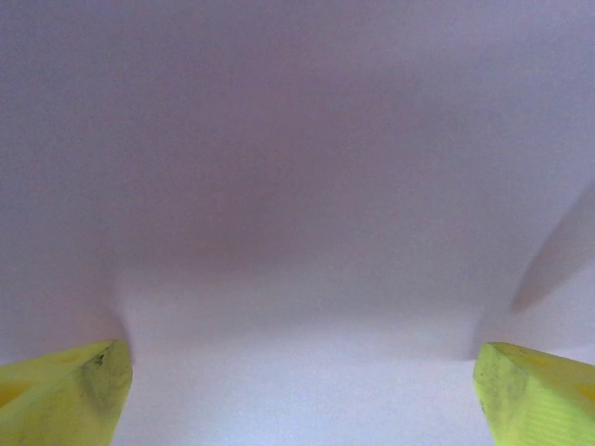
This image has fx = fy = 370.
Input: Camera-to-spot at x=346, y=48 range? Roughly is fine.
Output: 7 centimetres.
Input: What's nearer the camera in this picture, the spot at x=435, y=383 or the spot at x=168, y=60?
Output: The spot at x=168, y=60.
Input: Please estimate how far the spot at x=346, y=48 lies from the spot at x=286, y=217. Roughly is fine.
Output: 4 centimetres.
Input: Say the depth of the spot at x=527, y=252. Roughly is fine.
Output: 9 centimetres.
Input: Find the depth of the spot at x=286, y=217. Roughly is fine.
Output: 8 centimetres.
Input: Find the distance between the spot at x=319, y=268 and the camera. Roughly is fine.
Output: 9 centimetres.
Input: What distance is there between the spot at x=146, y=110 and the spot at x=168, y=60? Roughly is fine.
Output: 1 centimetre.
